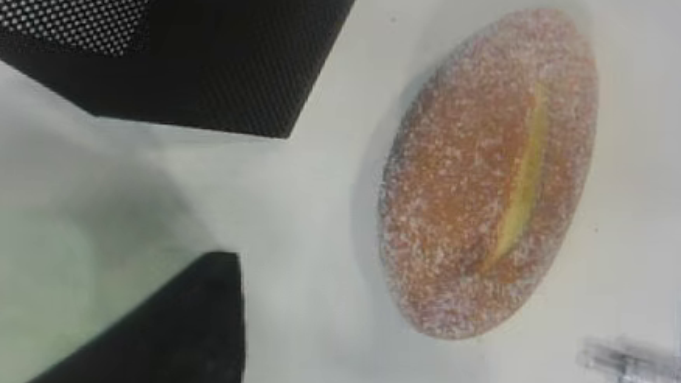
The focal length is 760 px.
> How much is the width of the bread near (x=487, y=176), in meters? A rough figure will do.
Approx. 0.06 m
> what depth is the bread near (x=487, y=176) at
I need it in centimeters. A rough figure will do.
Approx. 22 cm
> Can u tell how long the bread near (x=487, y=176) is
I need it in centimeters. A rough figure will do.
Approx. 11 cm
